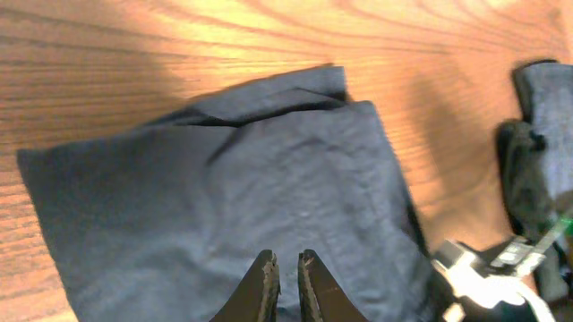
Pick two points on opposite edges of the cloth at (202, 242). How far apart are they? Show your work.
Actual size ≈ 28.3 cm
Edge pixels: (64, 283), (405, 183)
Size in pixels = sqrt((405 - 64)^2 + (283 - 183)^2) = 355 px
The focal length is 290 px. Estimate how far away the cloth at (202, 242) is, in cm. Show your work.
Depth = focal length * actual size / size in pixels = 290 * 28.3 / 355 = 23.1 cm
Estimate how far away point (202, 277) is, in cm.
19.1
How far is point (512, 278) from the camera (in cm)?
22.2
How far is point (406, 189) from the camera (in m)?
0.302
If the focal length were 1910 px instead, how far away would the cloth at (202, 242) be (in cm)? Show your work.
Depth = focal length * actual size / size in pixels = 1910 * 28.3 / 355 = 152.3 cm
